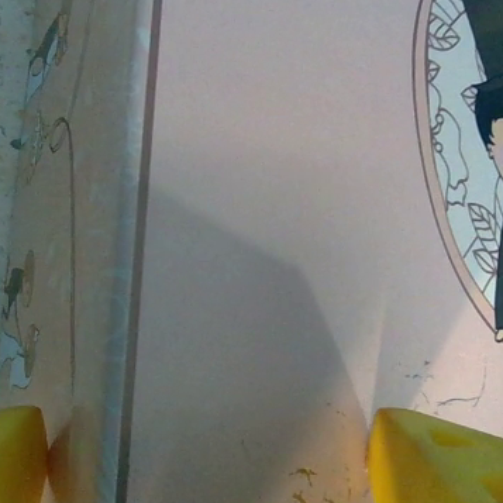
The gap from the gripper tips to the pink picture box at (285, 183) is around 0.046 m.
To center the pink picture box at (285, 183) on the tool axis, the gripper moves 0.013 m right and 0.039 m up.
